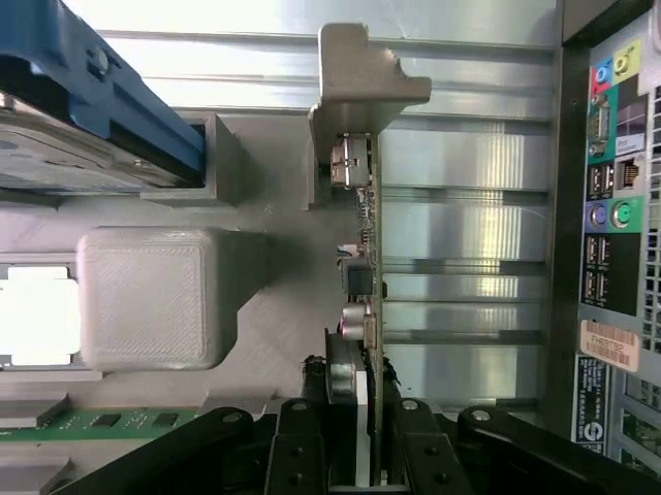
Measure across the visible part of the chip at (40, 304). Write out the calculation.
Physical size ≈ 4.9 cm
Edges: (40, 266), (40, 365)
Apparent size = 365 − 266 = 99 px
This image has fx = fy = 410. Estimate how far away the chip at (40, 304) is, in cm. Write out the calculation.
Distance from the camera = focal length × physical size / apparent size = 410 × 4.9 / 99 = 20.3 cm
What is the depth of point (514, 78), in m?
0.223
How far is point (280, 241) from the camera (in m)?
0.217
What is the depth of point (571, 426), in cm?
21.6
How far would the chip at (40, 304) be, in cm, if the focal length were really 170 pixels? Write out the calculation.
Distance from the camera = focal length × physical size / apparent size = 170 × 4.9 / 99 = 8.4 cm
